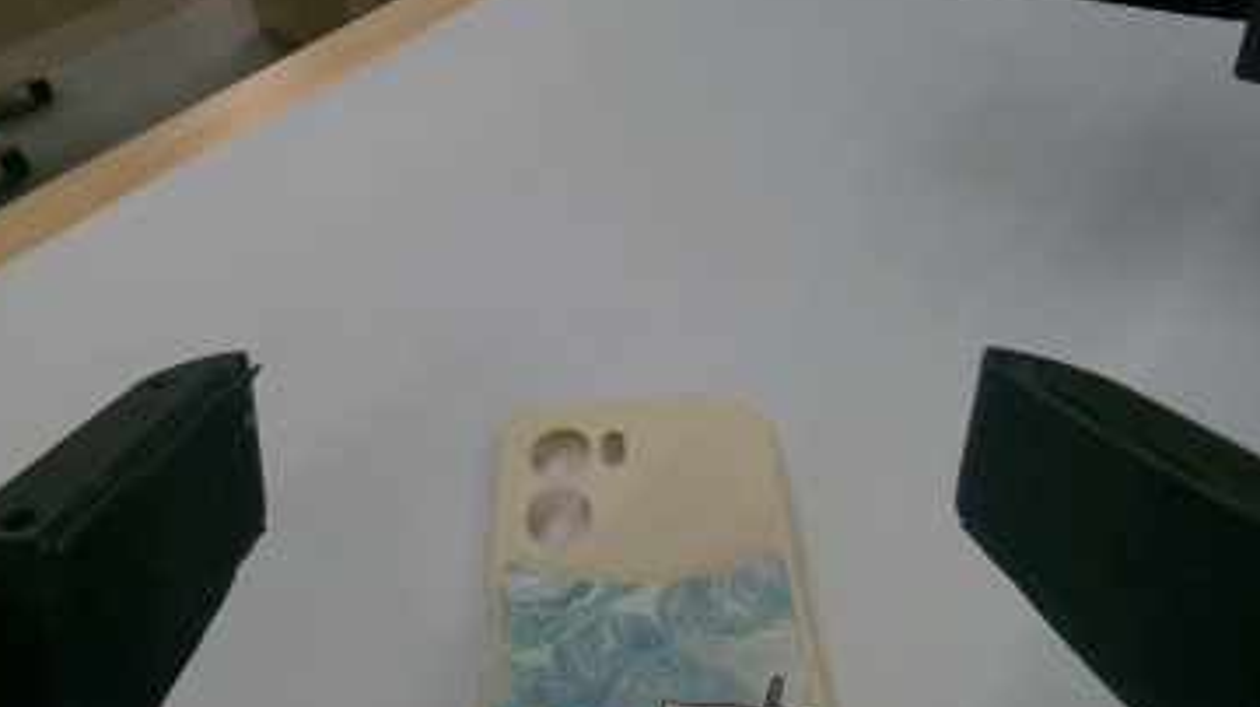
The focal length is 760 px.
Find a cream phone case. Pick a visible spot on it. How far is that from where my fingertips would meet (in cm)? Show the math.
Where the fingertips would meet: at (596, 379), depth ≈ 11.2 cm
Cream phone case: at (656, 656), depth ≈ 17.8 cm
Ahead = object depth - fingertip depth = 17.8 - 11.2 = 6.6 cm
Right of the fingertips ≈ 2.1 cm
Down from the fingertips ≈ 6.9 cm
Straight-line distance = √(ahead² + right² + down²) = √(6.6² + 2.1² + 6.9²) = 9.8 cm
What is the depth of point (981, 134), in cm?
31.6
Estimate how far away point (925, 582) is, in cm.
19.5
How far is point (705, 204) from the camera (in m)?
0.310
